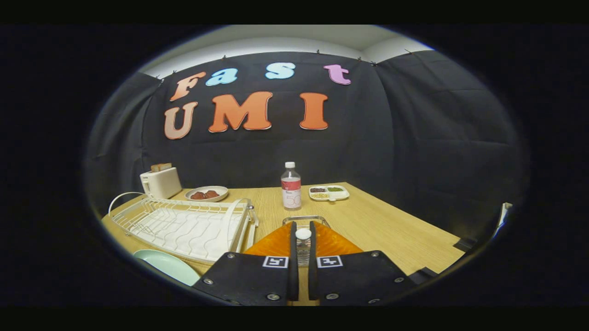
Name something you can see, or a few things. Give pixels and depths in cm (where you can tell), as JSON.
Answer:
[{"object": "bottle", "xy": [291, 186], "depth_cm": 43.2}, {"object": "counter", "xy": [390, 225], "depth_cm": 32.2}, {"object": "dish rack", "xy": [184, 225], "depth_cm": 29.2}, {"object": "plate", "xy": [168, 265]}, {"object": "wire basket", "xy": [305, 219]}]

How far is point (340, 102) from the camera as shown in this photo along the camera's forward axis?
72.0 cm

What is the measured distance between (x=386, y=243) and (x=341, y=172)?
0.560m

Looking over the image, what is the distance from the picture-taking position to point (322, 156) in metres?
0.753

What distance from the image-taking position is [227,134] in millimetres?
679

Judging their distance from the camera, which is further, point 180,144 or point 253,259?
point 180,144

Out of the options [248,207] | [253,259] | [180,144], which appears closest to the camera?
[253,259]

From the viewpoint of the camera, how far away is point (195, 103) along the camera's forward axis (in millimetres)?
624

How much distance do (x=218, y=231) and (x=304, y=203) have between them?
0.303 m

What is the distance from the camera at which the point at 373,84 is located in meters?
0.714

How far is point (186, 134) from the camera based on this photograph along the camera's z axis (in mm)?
648

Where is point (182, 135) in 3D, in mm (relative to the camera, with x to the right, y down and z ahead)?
(-651, -232, 647)

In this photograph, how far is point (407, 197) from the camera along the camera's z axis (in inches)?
29.14

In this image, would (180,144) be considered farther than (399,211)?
Yes

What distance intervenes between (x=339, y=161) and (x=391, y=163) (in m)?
0.360

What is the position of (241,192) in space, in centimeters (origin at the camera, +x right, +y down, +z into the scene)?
(-24.9, 10.8, 63.1)

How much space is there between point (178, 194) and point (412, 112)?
54.61 inches

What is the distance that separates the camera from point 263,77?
649 mm
